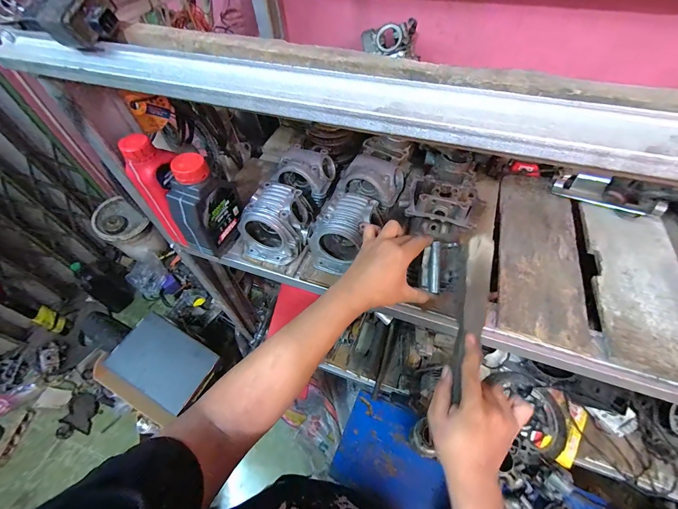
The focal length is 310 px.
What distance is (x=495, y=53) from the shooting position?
720 mm

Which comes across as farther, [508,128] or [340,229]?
[340,229]

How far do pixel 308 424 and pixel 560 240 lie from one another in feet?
3.33

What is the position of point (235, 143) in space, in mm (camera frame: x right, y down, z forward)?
(-319, -341, 951)

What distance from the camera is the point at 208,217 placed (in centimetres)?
54.8

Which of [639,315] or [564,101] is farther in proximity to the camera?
[639,315]

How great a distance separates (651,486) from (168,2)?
5.177 ft

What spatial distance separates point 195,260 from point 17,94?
1.32 m

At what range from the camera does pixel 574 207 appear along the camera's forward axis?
68.8 cm

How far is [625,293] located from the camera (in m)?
0.55

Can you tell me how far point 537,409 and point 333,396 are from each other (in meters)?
0.68

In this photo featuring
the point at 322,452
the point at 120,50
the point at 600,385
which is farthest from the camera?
the point at 322,452

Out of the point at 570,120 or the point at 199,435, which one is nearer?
the point at 570,120

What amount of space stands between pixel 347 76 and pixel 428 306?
410 mm

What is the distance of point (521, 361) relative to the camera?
99.4cm

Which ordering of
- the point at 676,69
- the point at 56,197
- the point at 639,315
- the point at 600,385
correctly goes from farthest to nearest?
the point at 56,197 → the point at 600,385 → the point at 676,69 → the point at 639,315

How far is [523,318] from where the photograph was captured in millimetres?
533

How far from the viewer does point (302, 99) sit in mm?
273

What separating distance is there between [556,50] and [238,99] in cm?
77.2

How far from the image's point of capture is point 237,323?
100.5 cm

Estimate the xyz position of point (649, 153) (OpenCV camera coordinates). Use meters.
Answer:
(0.216, -0.070, 0.214)

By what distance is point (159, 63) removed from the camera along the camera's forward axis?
31.4cm

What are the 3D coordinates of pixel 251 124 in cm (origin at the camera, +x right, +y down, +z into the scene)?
(-26.9, -40.2, 95.1)
